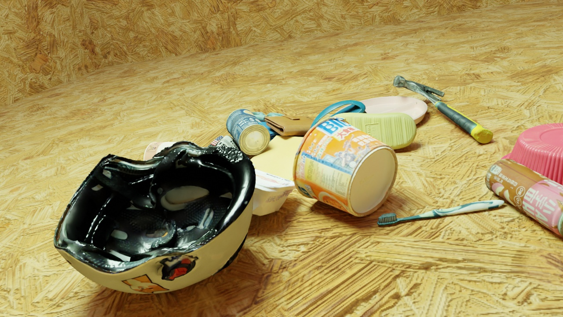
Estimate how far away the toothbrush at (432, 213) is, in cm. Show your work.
Edges: (377, 220), (503, 201)
Actual size across the line of sight: about 19.3 cm
Apparent size = sqrt((503 - 377)^2 + (220 - 201)^2) = 127 px
Focal length: about 400 px
Distance = focal length * actual size / apparent size = 400 * 19.3 / 127 = 60.8 cm
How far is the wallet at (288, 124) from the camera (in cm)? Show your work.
Edges: (264, 120), (313, 120)
Actual size across the line of sight: about 12.2 cm
Apparent size = 313 - 264 = 49 px
Distance = focal length * actual size / apparent size = 400 * 12.2 / 49 = 99.6 cm
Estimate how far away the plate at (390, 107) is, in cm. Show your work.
Edges: (360, 100), (425, 114)
Actual size across the line of sight: about 16.6 cm
Apparent size = sqrt((425 - 360)^2 + (114 - 100)^2) = 66 px
Distance = focal length * actual size / apparent size = 400 * 16.6 / 66 = 100.6 cm
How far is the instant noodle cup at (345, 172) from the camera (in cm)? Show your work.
Edges: (299, 145), (390, 191)
Actual size across the line of sight: about 16.6 cm
Apparent size = sqrt((390 - 299)^2 + (191 - 145)^2) = 102 px
Distance = focal length * actual size / apparent size = 400 * 16.6 / 102 = 65.1 cm
